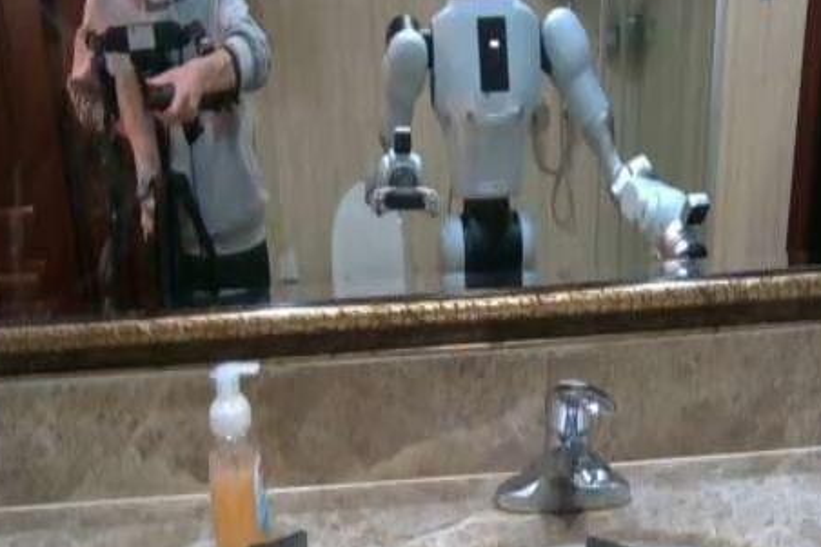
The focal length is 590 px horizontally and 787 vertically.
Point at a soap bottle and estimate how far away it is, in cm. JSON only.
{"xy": [237, 467], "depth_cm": 55.9}
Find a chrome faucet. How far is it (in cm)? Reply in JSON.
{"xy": [565, 451], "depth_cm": 65.2}
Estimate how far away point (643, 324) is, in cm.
71.2
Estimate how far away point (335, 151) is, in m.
2.465
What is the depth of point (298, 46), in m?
2.350
